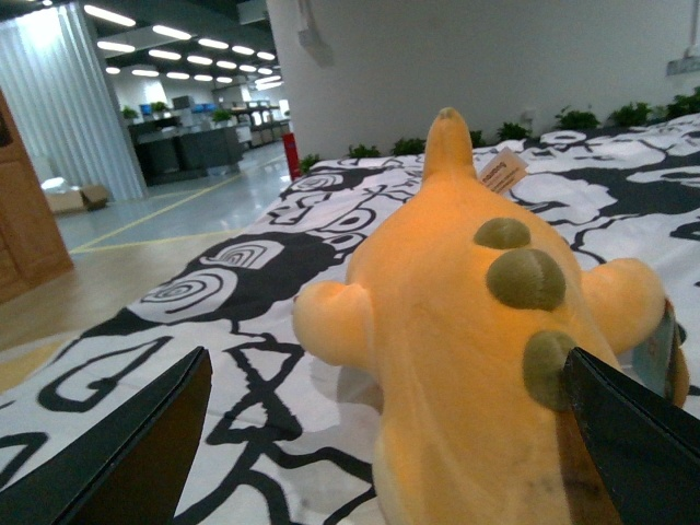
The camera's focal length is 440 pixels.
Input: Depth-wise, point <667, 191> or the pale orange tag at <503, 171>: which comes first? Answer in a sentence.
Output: In this photo, of point <667, 191> and the pale orange tag at <503, 171>, the one closer to the camera is the pale orange tag at <503, 171>.
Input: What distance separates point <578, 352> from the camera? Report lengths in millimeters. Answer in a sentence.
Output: Looking through the camera, point <578, 352> is about 99 mm away.
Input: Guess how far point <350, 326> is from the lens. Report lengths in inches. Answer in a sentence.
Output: Relative to the camera, point <350, 326> sits at a depth of 8.3 in.
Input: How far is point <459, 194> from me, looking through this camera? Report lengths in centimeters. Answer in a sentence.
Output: The estimated depth of point <459, 194> from the camera is 22.4 cm.
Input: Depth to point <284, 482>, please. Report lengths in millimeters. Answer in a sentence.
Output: The distance from the camera to point <284, 482> is 219 mm.
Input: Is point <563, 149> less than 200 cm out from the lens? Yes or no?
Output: yes
